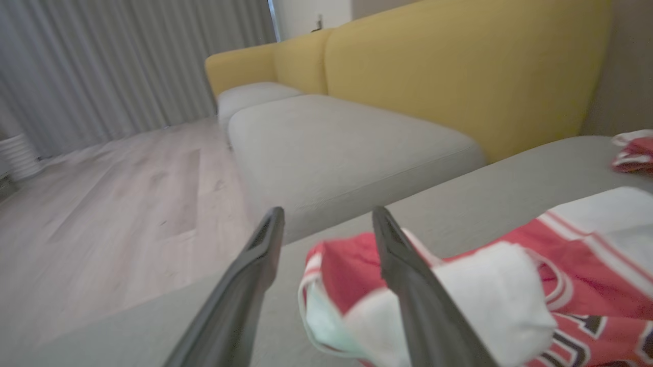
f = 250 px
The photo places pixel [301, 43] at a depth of 166cm.
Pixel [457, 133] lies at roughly 67cm from the camera.
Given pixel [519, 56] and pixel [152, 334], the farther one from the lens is pixel [519, 56].
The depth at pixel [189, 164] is 172cm.
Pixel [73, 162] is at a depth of 223cm.
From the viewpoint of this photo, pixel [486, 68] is 59cm away.
